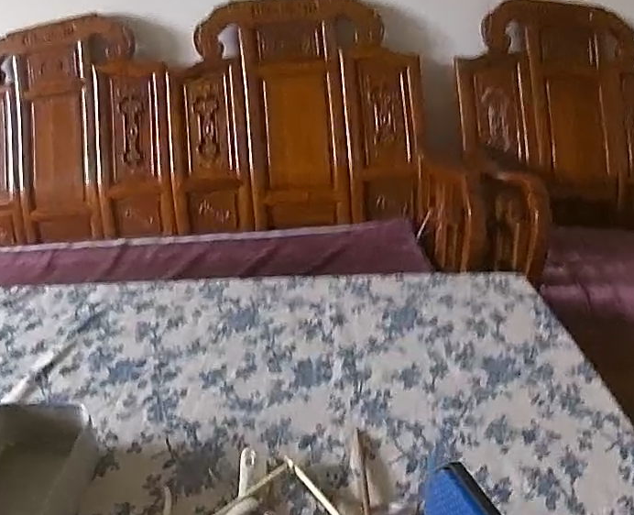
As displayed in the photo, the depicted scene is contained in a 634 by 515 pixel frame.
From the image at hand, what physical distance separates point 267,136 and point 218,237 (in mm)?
310

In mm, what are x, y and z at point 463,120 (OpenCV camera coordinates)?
(413, -377, 1500)

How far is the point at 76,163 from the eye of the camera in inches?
60.36

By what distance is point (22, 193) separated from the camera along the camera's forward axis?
5.072ft

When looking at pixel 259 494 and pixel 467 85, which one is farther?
pixel 467 85

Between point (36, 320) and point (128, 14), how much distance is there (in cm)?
108.5

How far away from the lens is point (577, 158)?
4.871 ft

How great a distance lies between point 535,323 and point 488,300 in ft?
0.294

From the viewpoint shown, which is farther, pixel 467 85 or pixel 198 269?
pixel 467 85

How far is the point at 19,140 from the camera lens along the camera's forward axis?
1.529 meters

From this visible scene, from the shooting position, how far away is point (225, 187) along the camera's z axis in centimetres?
153.2

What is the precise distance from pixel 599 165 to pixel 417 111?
56.0 cm

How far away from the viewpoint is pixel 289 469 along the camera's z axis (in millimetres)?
491

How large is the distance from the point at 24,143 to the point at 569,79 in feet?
5.323

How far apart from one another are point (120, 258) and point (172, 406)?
0.861m

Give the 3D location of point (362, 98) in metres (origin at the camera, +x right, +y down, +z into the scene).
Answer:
(0.134, -0.430, 1.496)

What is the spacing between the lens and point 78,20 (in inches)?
57.47

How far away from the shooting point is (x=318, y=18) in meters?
1.461

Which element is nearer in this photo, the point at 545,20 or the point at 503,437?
the point at 503,437

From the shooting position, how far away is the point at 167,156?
60.13 inches

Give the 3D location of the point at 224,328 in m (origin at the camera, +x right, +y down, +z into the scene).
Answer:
(-0.126, 0.097, 0.763)

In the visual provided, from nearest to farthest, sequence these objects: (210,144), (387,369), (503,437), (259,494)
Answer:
(259,494), (503,437), (387,369), (210,144)

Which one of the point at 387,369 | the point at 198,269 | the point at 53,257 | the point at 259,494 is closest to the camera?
the point at 259,494
